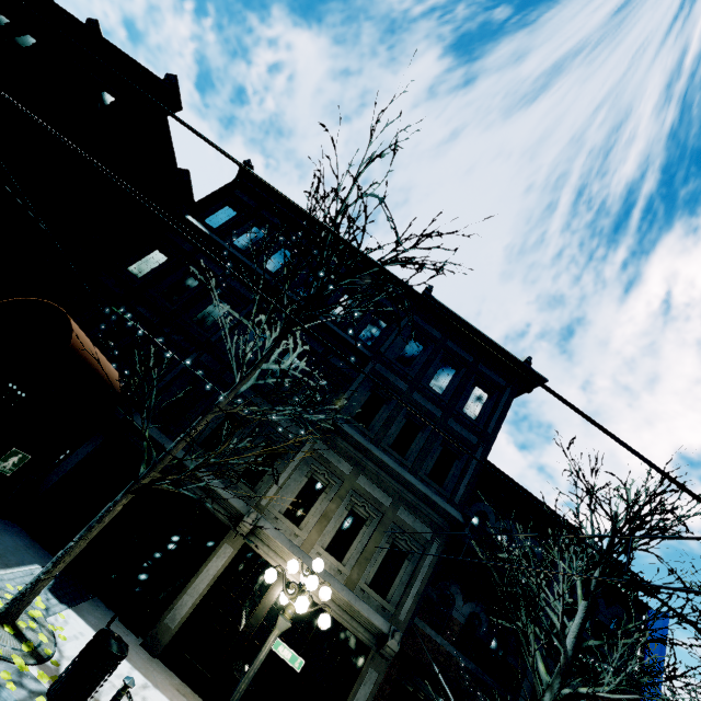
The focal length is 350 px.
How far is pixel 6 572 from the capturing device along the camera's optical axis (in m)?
7.02

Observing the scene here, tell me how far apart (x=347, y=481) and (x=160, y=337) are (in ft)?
26.5

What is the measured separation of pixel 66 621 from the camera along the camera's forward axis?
23.2ft

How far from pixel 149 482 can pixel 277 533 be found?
4545 mm

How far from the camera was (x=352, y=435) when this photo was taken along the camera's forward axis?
1161cm

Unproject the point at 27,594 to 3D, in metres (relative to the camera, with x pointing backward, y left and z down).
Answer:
(-5.95, 5.47, 4.13)

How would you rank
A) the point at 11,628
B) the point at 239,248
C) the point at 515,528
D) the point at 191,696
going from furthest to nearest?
1. the point at 239,248
2. the point at 515,528
3. the point at 191,696
4. the point at 11,628

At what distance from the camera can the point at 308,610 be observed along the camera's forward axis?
20.9ft

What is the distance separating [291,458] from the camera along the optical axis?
1105cm

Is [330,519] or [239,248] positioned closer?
[330,519]

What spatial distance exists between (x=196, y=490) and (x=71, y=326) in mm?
5500

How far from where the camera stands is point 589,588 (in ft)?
25.1

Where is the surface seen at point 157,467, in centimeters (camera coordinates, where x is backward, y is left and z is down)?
(-720, 397, 240)

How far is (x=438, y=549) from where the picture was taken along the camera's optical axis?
35.8 feet

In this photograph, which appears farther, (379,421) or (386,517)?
(379,421)

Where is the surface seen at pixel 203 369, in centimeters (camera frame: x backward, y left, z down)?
(-1195, 502, 65)

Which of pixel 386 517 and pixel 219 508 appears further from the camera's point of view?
pixel 386 517

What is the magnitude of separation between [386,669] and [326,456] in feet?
18.7

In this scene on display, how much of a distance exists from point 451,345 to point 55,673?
1384cm

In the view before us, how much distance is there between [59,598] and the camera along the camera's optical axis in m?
7.60

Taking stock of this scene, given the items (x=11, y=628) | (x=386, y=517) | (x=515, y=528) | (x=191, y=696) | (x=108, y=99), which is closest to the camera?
(x=11, y=628)

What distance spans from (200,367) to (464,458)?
9.86m

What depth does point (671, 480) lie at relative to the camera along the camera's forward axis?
82.3 inches
